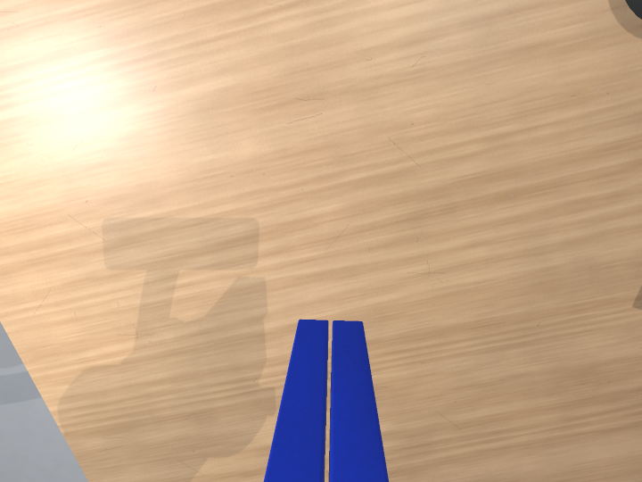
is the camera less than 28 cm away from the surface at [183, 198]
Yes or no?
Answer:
Yes
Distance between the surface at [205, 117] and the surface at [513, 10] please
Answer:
Roughly 14.7 cm in a straight line.
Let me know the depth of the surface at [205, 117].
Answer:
19.7 cm.
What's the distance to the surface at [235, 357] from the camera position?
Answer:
24.1 cm.
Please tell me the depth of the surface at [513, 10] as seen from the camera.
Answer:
About 18.3 cm.
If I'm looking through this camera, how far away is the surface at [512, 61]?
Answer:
19.0 cm from the camera.
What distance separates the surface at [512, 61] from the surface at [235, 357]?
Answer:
21.0 cm or so.
